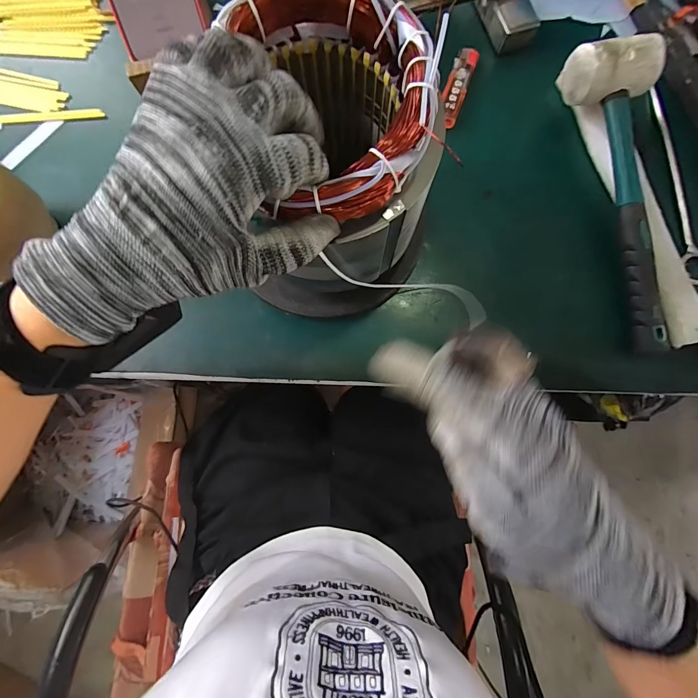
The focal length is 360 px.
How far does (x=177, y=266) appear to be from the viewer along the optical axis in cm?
16.6

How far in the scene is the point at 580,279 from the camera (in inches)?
13.60

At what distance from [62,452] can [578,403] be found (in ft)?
3.875

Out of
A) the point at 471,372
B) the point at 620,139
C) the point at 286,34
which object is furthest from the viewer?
the point at 620,139

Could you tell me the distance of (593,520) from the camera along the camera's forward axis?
0.511ft

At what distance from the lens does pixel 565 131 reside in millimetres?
376

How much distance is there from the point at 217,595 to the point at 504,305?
1.319ft

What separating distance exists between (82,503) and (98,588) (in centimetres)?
50.2

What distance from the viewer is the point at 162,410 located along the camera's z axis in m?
0.686

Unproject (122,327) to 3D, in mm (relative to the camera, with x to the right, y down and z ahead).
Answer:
(-113, -11, 179)

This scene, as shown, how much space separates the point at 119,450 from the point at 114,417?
78 mm

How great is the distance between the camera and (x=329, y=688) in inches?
7.82

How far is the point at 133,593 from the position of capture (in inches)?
21.17

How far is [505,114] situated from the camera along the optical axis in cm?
38.6

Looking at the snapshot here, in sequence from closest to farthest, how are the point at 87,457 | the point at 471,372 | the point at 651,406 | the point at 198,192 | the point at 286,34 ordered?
the point at 198,192, the point at 471,372, the point at 286,34, the point at 651,406, the point at 87,457

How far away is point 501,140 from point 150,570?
72.9 cm

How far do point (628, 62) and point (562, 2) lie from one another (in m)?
0.153

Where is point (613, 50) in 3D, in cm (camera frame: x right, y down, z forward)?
(22.8, -25.6, 31.0)

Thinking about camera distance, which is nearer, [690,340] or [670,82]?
[690,340]

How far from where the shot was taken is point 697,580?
3.296 feet

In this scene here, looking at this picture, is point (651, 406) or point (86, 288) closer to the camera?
point (86, 288)

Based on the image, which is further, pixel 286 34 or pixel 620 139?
pixel 620 139

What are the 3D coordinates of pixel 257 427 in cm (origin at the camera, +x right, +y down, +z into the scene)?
(-12.5, 10.7, 49.2)
